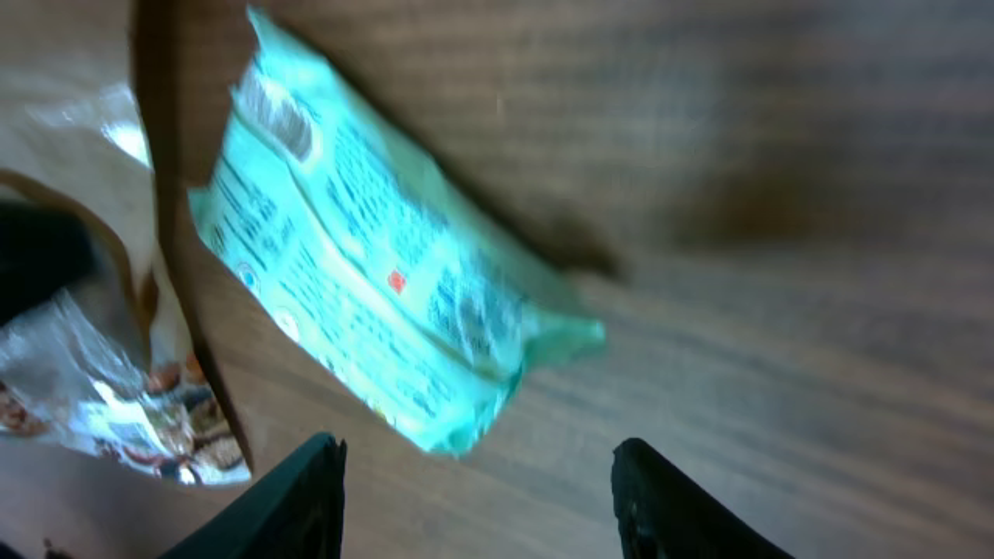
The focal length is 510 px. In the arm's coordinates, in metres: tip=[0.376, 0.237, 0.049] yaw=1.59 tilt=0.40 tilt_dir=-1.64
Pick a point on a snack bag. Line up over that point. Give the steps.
Snack bag: at (104, 388)
Spot straight below the gripper: (550, 365)
Offset right in the image ≈ -0.174 m
Offset up in the image ≈ -0.047 m
Image right, in the arm's axes = (cos(yaw), sin(yaw)) = (cos(1.59), sin(1.59)) = (-0.019, 1.000)
Image up, in the arm's axes = (-sin(yaw), cos(yaw)) = (-1.000, -0.019)
Move = offset right × image right + offset up × image up = -0.174 × (-0.019, 1.000) + (-0.047) × (-1.000, -0.019) = (0.050, -0.173) m
New position = tip + move = (0.376, 0.237) + (0.050, -0.173) = (0.426, 0.064) m
Distance to move = √(0.050² + (-0.173)²) = 0.180 m
Lined up before the move (within 0.02 m)? 0.180 ≥ 0.02, so no
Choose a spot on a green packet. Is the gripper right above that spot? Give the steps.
Green packet: at (389, 277)
Spot straight below the gripper: (550, 365)
Offset right in the image ≈ -0.042 m
Offset up in the image ≈ 0.019 m
Image right, in the arm's axes = (cos(yaw), sin(yaw)) = (cos(1.59), sin(1.59)) = (-0.019, 1.000)
Image up, in the arm's axes = (-sin(yaw), cos(yaw)) = (-1.000, -0.019)
Move = offset right × image right + offset up × image up = -0.042 × (-0.019, 1.000) + 0.019 × (-1.000, -0.019) = (-0.018, -0.042) m
New position = tip + move = (0.376, 0.237) + (-0.018, -0.042) = (0.358, 0.195) m
Distance to move = √((-0.018)² + (-0.042)²) = 0.046 m
Lined up (within 0.02 m)? 0.046 ≥ 0.02, so no
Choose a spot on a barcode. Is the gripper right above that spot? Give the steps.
Barcode: at (271, 106)
Spot straight below the gripper: (550, 365)
Offset right in the image ≈ -0.081 m
Offset up in the image ≈ 0.060 m
Image right, in the arm's axes = (cos(yaw), sin(yaw)) = (cos(1.59), sin(1.59)) = (-0.019, 1.000)
Image up, in the arm's axes = (-sin(yaw), cos(yaw)) = (-1.000, -0.019)
Move = offset right × image right + offset up × image up = -0.081 × (-0.019, 1.000) + 0.060 × (-1.000, -0.019) = (-0.058, -0.082) m
New position = tip + move = (0.376, 0.237) + (-0.058, -0.082) = (0.318, 0.155) m
Distance to move = √((-0.058)² + (-0.082)²) = 0.100 m
Lined up (within 0.02 m)? 0.100 ≥ 0.02, so no
